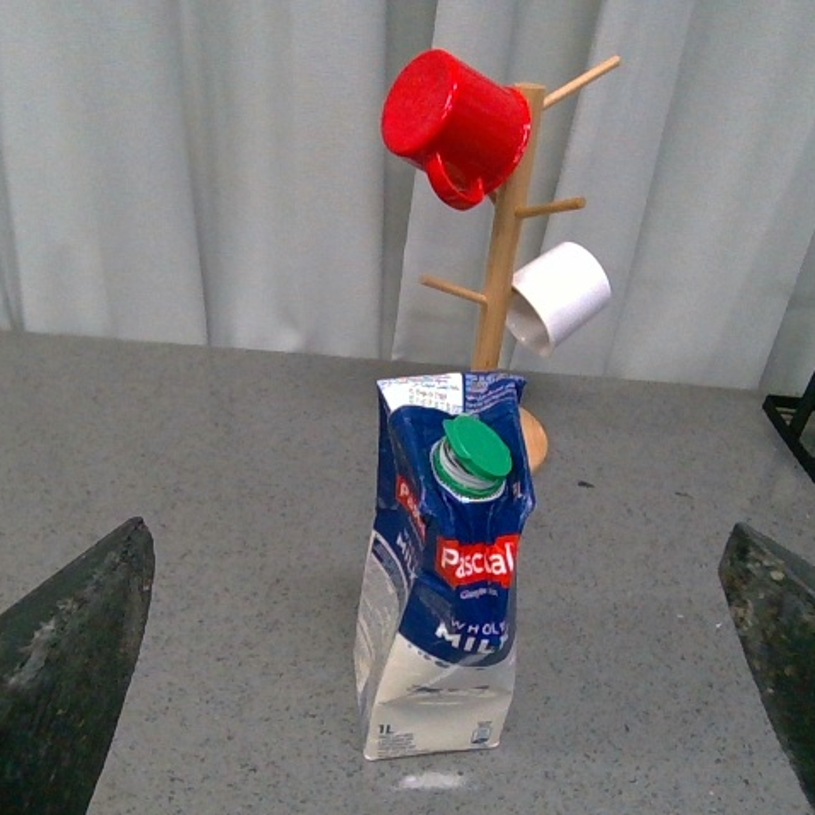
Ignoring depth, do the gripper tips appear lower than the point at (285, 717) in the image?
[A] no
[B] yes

A

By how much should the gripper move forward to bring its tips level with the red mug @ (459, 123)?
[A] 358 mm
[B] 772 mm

A

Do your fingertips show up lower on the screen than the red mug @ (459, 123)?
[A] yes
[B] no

A

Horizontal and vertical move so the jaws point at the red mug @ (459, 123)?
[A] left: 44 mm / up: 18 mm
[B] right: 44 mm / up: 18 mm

B

